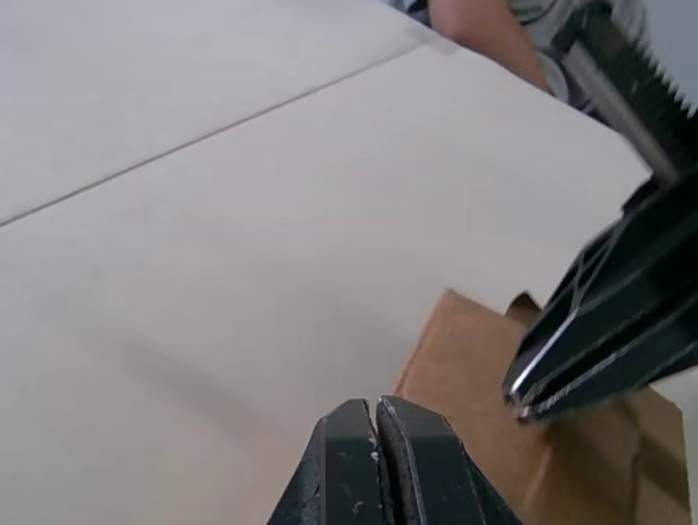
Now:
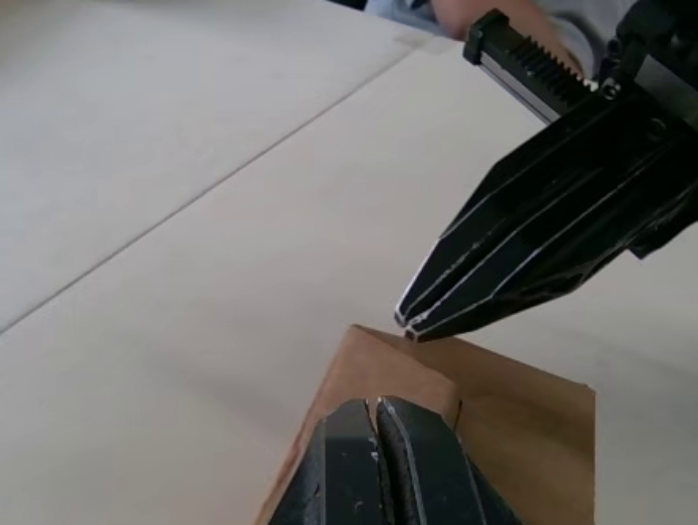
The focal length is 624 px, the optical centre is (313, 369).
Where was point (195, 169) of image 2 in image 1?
[204, 108]
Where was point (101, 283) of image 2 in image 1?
[102, 201]
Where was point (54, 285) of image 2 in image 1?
[49, 193]
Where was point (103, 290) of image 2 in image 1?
[103, 208]
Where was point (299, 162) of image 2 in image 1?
[310, 124]
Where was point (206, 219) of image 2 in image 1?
[214, 159]
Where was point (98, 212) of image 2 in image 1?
[100, 129]
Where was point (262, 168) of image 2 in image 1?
[273, 122]
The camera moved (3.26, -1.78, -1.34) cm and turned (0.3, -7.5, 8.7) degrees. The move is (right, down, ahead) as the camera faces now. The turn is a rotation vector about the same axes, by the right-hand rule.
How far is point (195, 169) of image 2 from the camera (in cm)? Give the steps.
Match in image 1: (204, 108)
Lens distortion: small
Without the rotation = (204, 108) rotated by (-0.3, 7.5, -8.7) degrees = (250, 129)
Disparity in x = 250 - 195 = 55 px
Pixels from centre = 250 - 313 = -63 px
Depth = (focal length * move right - pixels from centre * move ahead) / disparity = (624 * 3.26 - (-63) * (-1.34)) / 55 = (2034.24 - 84.42) / 55 = 1949.82 / 55 = 35.5 cm
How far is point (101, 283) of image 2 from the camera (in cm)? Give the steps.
Match in image 1: (102, 201)
Lens distortion: small
Without the rotation = (102, 201) rotated by (-0.3, 7.5, -8.7) degrees = (168, 237)
Disparity in x = 168 - 101 = 67 px
Pixels from centre = 168 - 313 = -145 px
Depth = (focal length * move right - pixels from centre * move ahead) / disparity = (624 * 3.26 - (-145) * (-1.34)) / 67 = (2034.24 - 194.3) / 67 = 1839.94 / 67 = 27.5 cm
